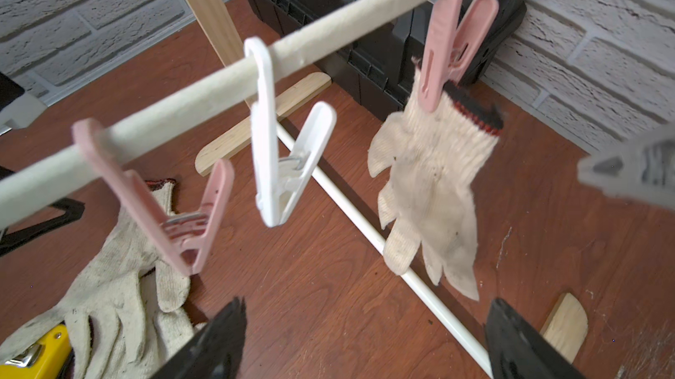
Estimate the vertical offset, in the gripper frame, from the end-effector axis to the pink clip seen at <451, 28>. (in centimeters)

7.9 up

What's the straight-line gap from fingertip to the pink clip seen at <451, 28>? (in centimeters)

12.2

